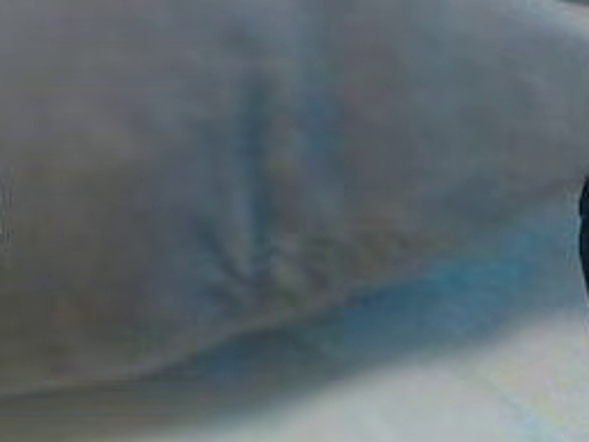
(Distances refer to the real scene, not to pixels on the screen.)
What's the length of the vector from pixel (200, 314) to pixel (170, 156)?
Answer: roughly 40 mm
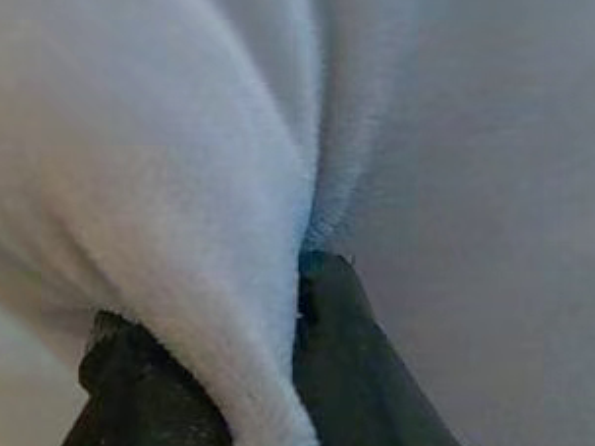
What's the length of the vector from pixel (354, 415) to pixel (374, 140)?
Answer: roughly 46 mm
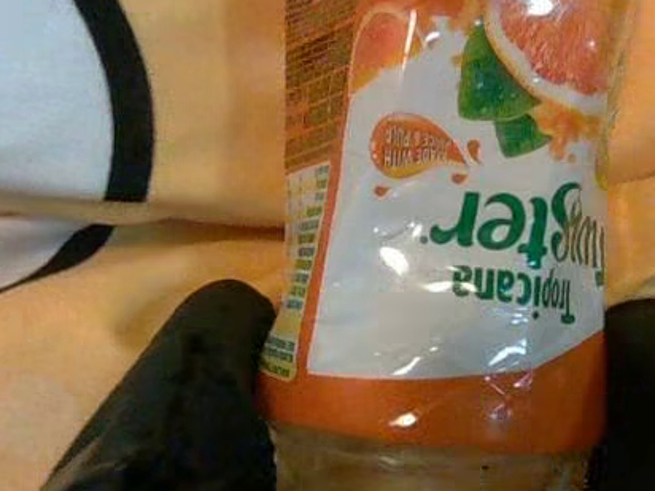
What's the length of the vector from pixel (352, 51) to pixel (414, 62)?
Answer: roughly 8 mm
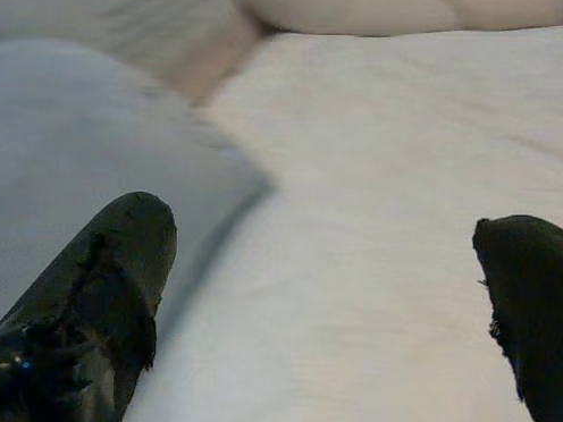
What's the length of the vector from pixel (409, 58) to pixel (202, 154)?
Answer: roughly 574 mm
